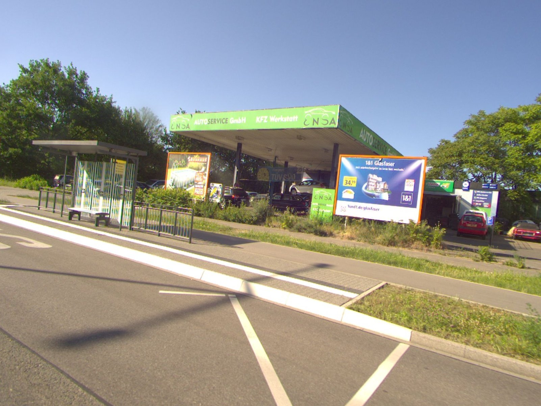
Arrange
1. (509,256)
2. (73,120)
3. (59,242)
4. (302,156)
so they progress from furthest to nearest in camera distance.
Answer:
(73,120)
(302,156)
(509,256)
(59,242)

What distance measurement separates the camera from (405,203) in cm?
1363

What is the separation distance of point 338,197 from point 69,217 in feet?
35.4

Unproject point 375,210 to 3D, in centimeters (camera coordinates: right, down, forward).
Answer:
(461, 31, 1433)

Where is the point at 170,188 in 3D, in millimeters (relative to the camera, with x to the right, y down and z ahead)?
(-6215, -885, 21520)

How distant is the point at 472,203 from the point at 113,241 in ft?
95.4

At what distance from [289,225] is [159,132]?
39.5m

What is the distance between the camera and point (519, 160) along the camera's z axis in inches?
1213

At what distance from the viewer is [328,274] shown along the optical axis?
727 cm

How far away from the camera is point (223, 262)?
25.3 feet

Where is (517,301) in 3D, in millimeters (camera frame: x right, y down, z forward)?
(5001, 1905, 6367)

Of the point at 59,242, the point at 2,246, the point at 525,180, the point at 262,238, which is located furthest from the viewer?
the point at 525,180

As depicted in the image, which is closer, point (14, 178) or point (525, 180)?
point (525, 180)

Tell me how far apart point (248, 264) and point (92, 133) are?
38820mm

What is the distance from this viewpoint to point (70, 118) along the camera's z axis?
36585 mm

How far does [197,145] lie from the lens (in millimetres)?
47685

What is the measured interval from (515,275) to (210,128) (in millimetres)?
17040

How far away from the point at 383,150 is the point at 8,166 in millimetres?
37579

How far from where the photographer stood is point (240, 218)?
1748 centimetres

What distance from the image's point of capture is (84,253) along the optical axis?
813cm

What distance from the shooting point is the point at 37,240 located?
30.6 ft

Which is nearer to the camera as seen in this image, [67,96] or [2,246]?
[2,246]

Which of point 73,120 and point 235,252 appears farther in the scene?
point 73,120
